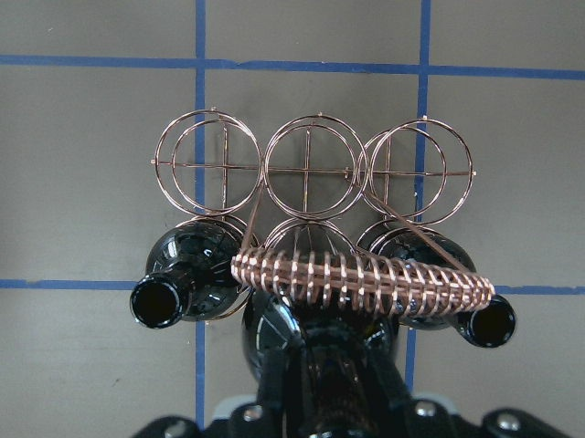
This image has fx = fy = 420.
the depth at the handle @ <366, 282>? 0.147 m.
